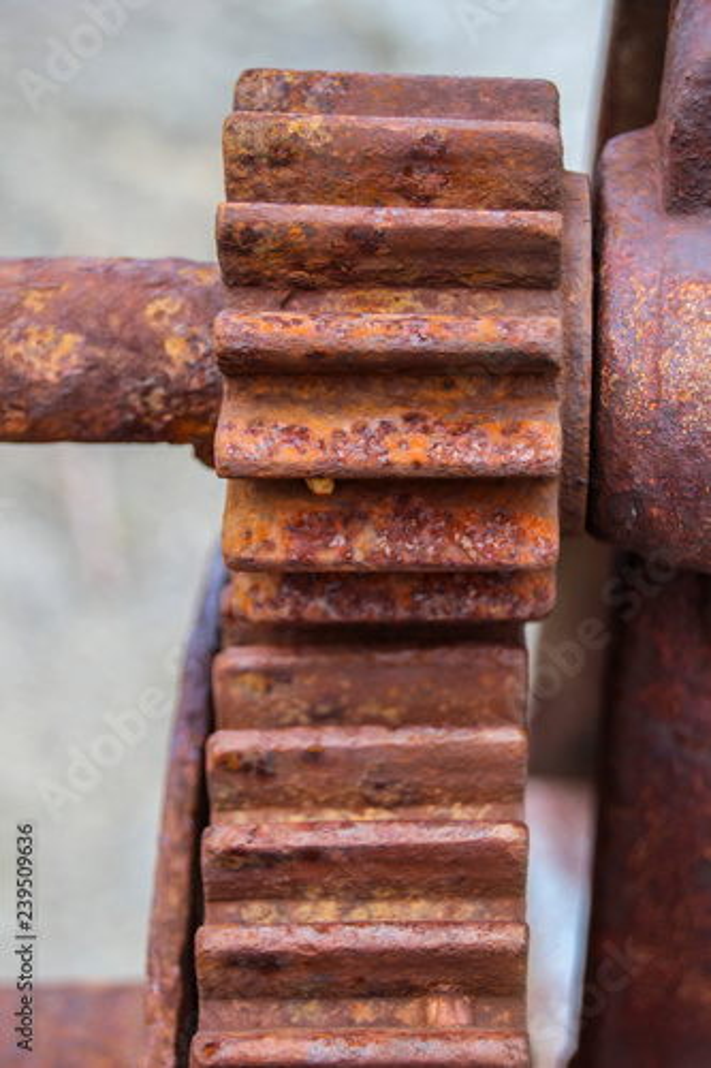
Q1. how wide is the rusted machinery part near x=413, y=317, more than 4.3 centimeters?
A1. yes

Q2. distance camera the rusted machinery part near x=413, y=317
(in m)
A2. approx. 0.370 meters

